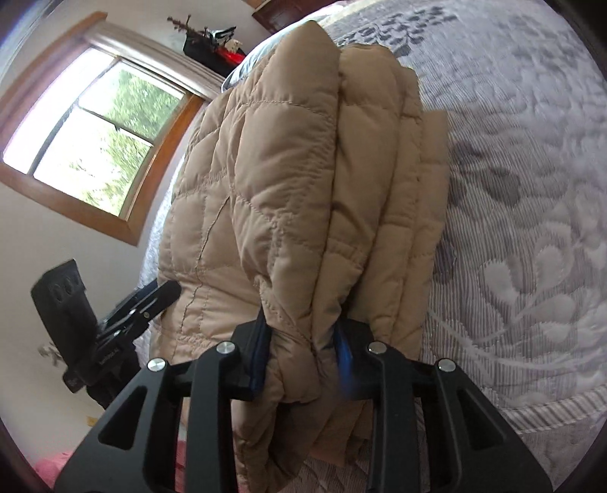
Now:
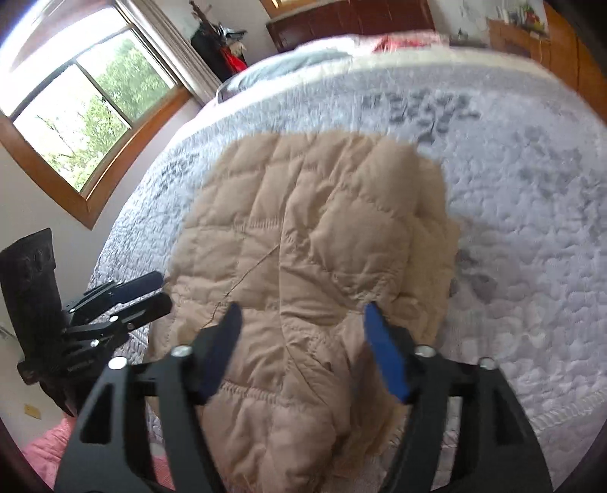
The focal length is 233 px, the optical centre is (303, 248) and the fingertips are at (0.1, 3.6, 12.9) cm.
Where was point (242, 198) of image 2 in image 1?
[202, 157]
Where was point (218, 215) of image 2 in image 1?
[186, 180]
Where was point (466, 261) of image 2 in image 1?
[469, 155]
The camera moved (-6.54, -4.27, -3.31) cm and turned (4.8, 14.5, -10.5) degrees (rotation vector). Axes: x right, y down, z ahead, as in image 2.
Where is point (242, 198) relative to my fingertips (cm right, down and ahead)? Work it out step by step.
Match in image 1: (202, 157)
Lens distortion: too large to triangulate
Estimated depth: about 18.7 cm
Right of the camera: about -5.1 cm
Down from the camera: about -4.2 cm
From the fingertips = (right, down, depth) - fingertips = (-5.1, -4.2, 18.7) - (0.1, 3.6, 12.9) = (-5.2, -7.8, 5.8) cm
Would closing now pinch that exact spot? no
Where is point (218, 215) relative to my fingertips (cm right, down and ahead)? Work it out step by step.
Match in image 1: (186, 180)
Lens distortion: too large to triangulate
Estimated depth: about 19.3 cm
Right of the camera: about -7.4 cm
Down from the camera: about -2.9 cm
From the fingertips = (right, down, depth) - fingertips = (-7.4, -2.9, 19.3) - (0.1, 3.6, 12.9) = (-7.5, -6.5, 6.4) cm
Would closing now pinch that exact spot? no
